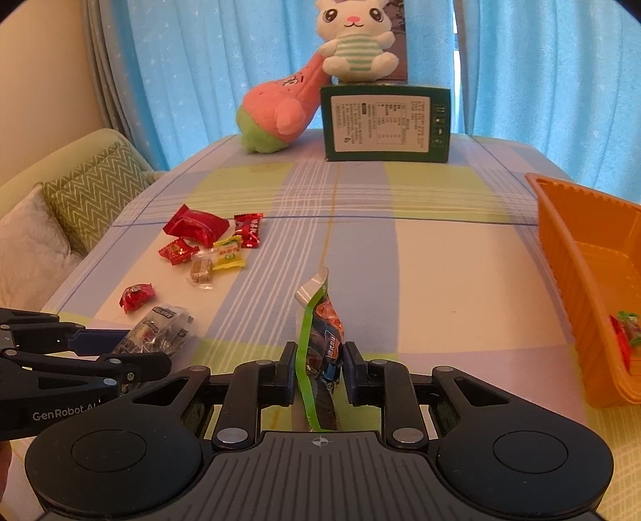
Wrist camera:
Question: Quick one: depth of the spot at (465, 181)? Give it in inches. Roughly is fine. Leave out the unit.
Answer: 15

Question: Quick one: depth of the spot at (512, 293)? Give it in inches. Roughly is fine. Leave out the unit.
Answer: 9

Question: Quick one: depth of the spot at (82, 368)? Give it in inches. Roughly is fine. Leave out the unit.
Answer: 4

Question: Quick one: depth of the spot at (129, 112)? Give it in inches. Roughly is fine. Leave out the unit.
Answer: 41

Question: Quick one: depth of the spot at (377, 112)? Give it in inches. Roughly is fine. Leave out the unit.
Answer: 16

